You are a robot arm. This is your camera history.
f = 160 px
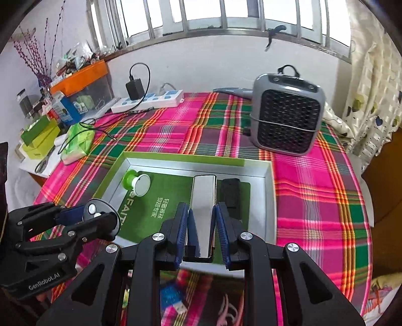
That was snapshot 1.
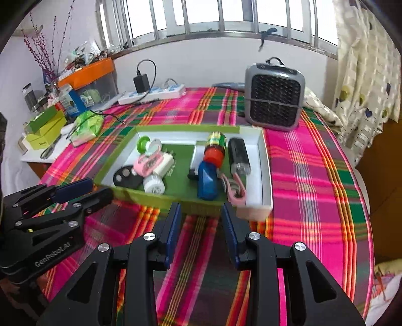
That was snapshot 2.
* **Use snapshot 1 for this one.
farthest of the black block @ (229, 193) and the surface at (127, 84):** the surface at (127, 84)
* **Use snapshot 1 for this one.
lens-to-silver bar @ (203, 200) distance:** 13 cm
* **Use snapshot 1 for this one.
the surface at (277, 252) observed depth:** 7 cm
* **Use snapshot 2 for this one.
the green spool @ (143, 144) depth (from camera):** 25 cm
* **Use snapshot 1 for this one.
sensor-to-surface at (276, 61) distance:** 41 cm
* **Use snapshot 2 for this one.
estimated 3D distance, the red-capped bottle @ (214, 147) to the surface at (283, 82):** 17 cm
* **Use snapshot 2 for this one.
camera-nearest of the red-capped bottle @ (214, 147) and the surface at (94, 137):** the red-capped bottle @ (214, 147)
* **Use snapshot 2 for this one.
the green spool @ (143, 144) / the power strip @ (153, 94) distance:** 29 cm
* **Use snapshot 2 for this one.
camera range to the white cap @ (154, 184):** 18 cm
